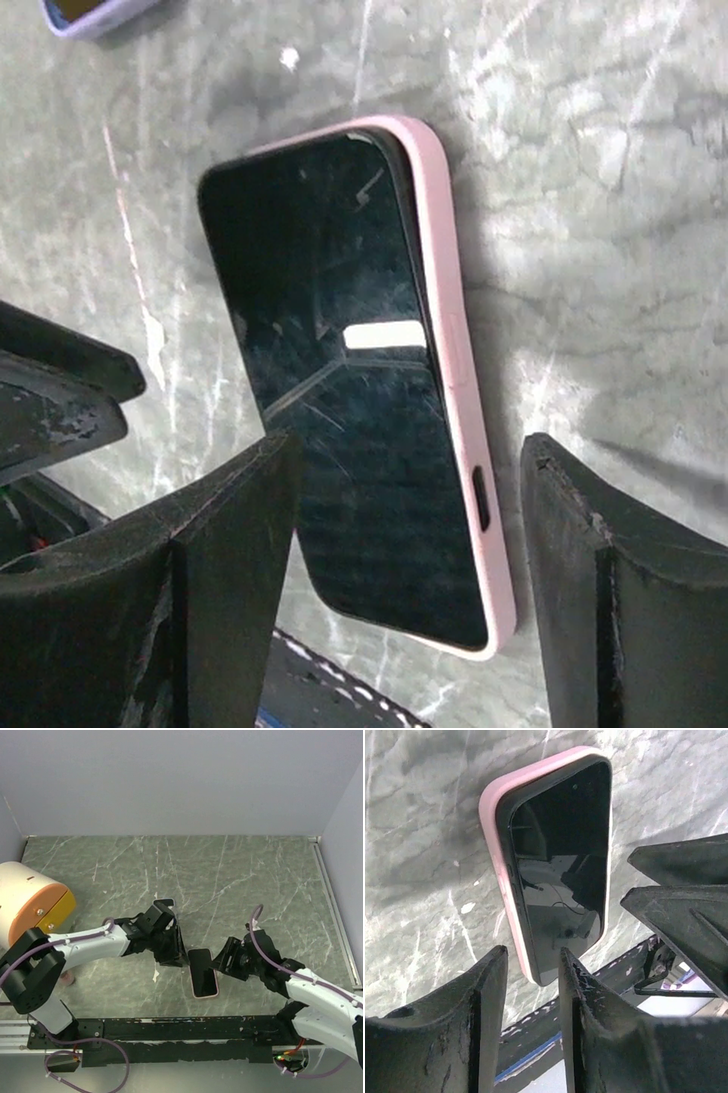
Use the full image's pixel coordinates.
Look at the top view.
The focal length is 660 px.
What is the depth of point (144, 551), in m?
0.078
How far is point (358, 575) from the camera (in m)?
0.202
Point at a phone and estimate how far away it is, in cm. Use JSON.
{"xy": [343, 410], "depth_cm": 18.1}
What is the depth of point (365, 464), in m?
0.184
